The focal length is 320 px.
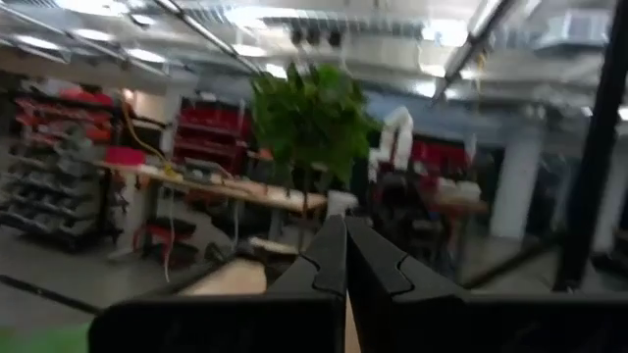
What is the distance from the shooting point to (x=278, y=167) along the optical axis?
50.5cm

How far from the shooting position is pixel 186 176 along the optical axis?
2477 mm

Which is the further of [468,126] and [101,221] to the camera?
[468,126]

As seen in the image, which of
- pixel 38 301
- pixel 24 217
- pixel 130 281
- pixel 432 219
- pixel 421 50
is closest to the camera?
pixel 432 219

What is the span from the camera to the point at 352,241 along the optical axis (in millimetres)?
87

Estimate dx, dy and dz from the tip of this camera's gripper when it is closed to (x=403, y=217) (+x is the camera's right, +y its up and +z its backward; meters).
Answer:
(0.147, -0.049, -0.461)

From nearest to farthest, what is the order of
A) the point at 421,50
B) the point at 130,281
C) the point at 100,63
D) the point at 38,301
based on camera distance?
the point at 38,301 < the point at 130,281 < the point at 421,50 < the point at 100,63

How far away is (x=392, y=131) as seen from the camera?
100.58 inches

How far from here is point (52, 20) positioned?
444.7cm

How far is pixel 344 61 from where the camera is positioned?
4.457 m

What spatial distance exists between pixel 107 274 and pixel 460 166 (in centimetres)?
383.7

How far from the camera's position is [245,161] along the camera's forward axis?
17.146 ft

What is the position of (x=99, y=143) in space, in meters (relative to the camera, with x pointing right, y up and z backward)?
(-1.979, 0.327, -2.880)

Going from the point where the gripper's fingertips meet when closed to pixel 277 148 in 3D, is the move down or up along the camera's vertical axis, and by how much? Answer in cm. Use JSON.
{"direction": "up", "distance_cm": 6.6}

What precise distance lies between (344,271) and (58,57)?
6493 millimetres

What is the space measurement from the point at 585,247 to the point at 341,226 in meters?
0.778

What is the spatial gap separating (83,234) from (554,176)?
5.704 metres

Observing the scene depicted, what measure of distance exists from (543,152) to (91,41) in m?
6.887

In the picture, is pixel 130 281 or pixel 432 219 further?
pixel 130 281

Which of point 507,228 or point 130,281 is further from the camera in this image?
point 507,228

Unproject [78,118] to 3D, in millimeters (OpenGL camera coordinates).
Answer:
(-2172, 559, -2870)

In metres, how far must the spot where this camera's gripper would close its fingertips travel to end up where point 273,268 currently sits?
0.475

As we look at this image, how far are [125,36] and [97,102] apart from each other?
2641 mm

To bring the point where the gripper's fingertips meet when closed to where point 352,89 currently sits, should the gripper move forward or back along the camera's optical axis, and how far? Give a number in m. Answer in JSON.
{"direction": "forward", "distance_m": 0.385}

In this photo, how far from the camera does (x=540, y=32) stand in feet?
9.412

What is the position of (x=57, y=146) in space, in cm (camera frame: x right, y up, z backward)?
(-235.8, 30.0, -286.7)

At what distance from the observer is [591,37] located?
8.992 feet
